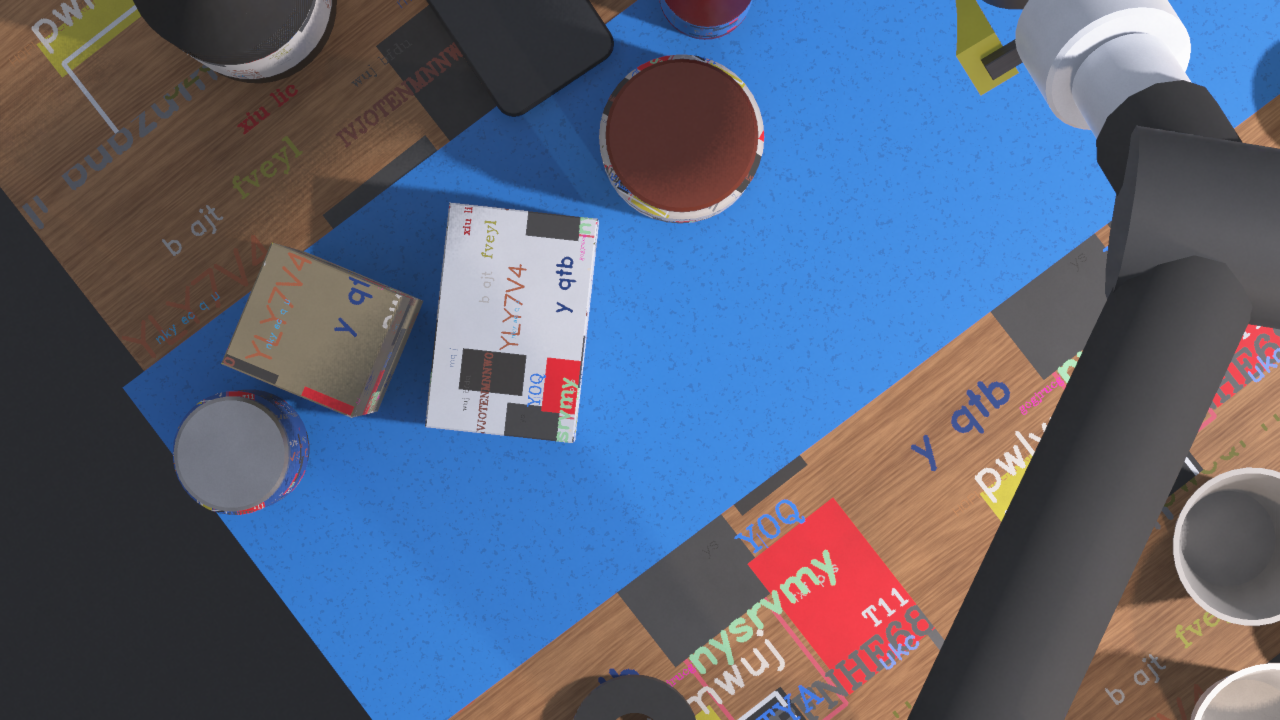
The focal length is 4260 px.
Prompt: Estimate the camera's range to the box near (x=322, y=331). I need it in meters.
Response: 2.13 m

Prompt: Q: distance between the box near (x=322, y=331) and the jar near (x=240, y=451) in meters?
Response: 0.13 m

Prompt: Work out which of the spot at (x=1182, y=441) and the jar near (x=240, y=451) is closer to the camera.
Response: the spot at (x=1182, y=441)

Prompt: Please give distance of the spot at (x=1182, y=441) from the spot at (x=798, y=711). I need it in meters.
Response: 0.49 m

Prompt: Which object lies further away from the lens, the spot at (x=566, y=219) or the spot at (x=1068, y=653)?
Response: the spot at (x=566, y=219)

